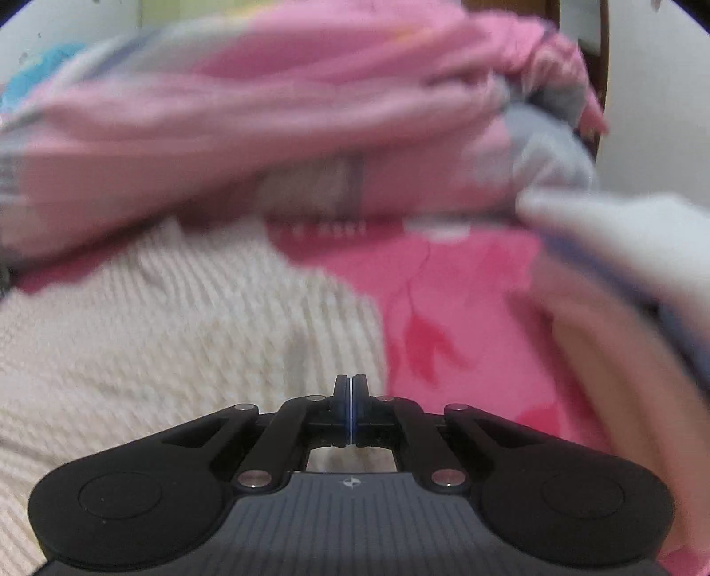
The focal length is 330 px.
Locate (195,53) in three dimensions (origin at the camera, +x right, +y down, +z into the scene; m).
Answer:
(-0.143, -0.227, 0.215)

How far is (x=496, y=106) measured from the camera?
0.351 metres

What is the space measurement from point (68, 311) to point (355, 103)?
13.32 inches

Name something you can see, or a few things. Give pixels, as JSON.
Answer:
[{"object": "white sleeve", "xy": [640, 232]}]

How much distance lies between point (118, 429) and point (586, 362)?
11.42 inches

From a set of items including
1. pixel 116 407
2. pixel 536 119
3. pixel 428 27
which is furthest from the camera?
pixel 536 119

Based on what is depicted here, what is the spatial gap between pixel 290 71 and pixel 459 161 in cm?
21.8

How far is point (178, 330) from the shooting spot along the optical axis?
21.0cm

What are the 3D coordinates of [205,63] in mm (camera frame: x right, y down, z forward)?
(-134, -219, 225)

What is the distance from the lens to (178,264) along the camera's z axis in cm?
26.4

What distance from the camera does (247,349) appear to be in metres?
0.197

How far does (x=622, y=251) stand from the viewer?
10.6cm

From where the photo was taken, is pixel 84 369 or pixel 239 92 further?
pixel 239 92

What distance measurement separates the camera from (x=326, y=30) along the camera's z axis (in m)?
0.243

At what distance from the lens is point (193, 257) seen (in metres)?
0.272

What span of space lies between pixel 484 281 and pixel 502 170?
0.571 feet

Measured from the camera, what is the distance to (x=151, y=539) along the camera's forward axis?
0.034m

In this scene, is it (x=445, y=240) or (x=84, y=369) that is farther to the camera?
(x=445, y=240)
